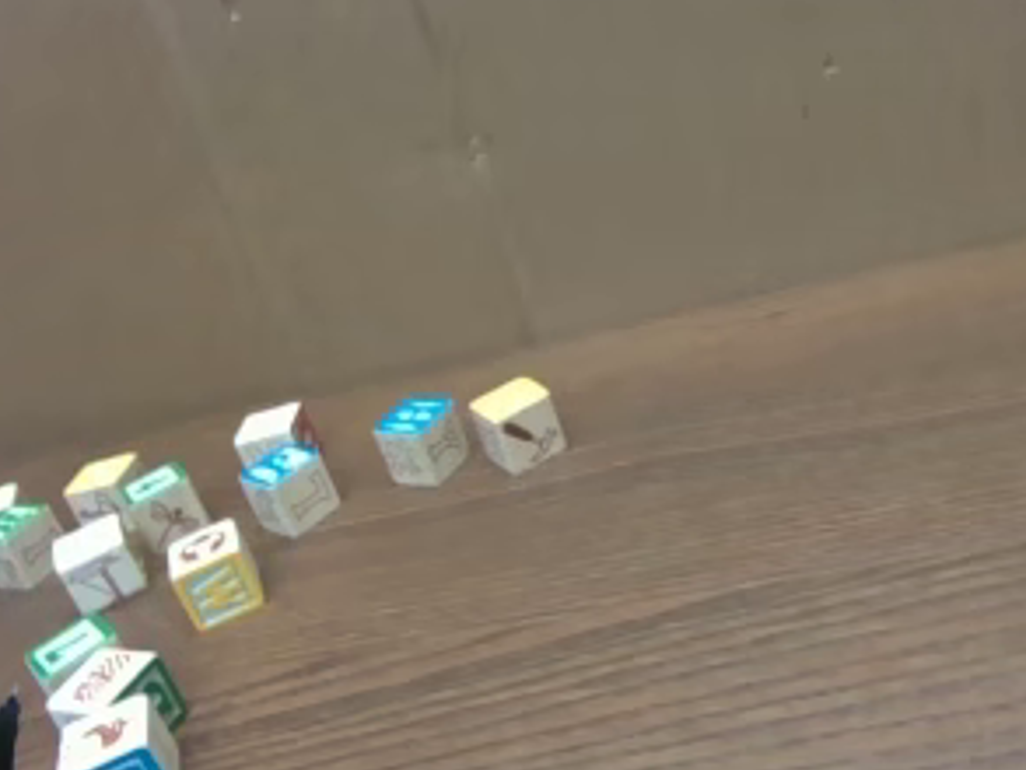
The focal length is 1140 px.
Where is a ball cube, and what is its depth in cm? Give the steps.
Location: (418, 432)
Opposite edges: (406, 399), (438, 480)
Size in the image = √((438 - 406)² + (480 - 399)²) = 87 px
Actual size ≈ 4.2 cm
Distance from the camera = focal length · actual size / size in the image = 1140 · 4.2 / 87 = 55.0 cm
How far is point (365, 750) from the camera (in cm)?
38.6
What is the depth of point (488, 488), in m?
0.52
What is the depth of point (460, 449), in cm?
54.4
